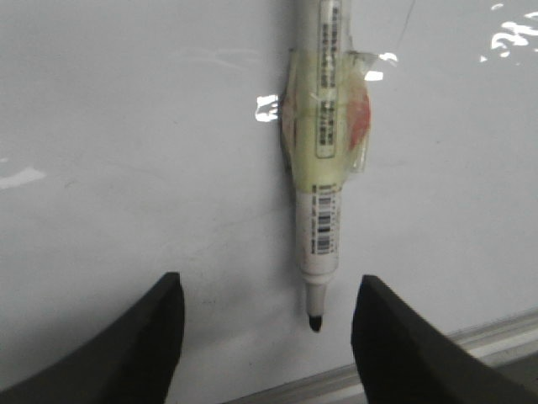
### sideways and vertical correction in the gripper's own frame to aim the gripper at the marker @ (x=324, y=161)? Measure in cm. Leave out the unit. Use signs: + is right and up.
[1.7, 3.5]

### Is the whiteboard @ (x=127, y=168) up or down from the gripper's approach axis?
up

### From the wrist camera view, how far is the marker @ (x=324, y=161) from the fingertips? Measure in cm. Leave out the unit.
4.4

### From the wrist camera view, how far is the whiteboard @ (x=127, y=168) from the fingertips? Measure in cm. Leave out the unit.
6.9

